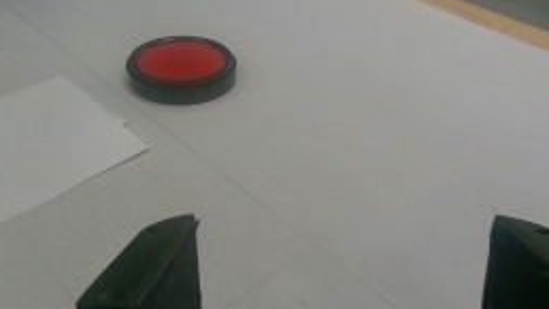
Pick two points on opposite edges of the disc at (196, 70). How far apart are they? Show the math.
True span ~ 6.5 cm
Opposite edges: (128, 70), (235, 70)
Span in the image = 235 - 128 = 107 px
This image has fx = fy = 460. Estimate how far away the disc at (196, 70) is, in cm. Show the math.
Distance from the camera = focal length * true span / span in the image = 460 * 6.5 / 107 = 27.9 cm
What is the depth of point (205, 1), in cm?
39.6
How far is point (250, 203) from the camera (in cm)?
22.4
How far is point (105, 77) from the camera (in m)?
0.296
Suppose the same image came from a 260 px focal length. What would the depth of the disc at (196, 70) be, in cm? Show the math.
Distance from the camera = focal length * true span / span in the image = 260 * 6.5 / 107 = 15.8 cm
